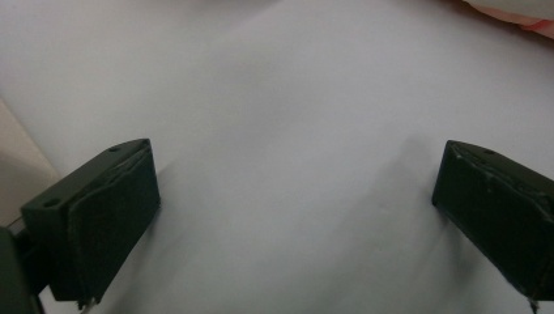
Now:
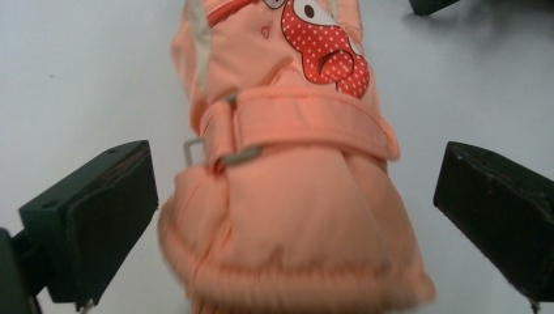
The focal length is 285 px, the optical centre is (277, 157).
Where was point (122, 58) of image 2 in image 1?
out of view
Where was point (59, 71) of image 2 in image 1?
out of view
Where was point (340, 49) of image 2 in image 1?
out of view
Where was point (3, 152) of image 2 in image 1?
out of view
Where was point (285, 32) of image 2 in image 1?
out of view
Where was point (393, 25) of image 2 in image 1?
out of view
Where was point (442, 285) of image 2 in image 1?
out of view
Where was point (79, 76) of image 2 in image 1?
out of view
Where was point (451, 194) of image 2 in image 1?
on the gripper
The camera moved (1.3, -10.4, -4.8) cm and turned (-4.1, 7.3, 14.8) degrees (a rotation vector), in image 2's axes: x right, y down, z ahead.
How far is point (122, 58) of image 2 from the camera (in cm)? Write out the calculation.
In image 1: out of view, so can't triangulate
Depth: about 20.5 cm
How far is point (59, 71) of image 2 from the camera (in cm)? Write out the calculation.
In image 1: out of view, so can't triangulate
Depth: about 19.9 cm
